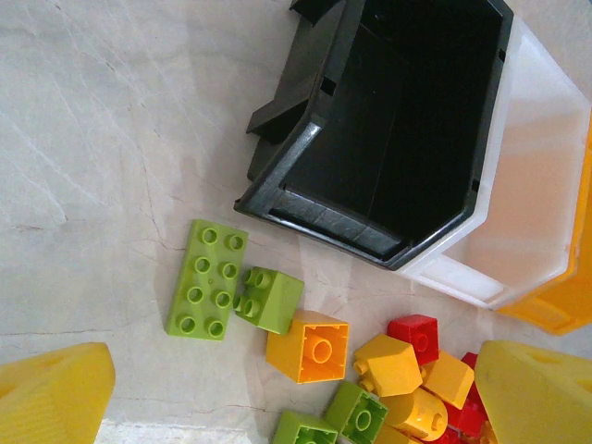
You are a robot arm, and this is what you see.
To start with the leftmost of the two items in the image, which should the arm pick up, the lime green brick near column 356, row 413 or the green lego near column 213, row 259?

the green lego

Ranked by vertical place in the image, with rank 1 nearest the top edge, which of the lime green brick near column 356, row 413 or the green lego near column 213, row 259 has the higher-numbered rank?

the lime green brick

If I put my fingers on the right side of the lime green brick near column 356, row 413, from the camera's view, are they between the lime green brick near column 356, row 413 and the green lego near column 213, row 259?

no

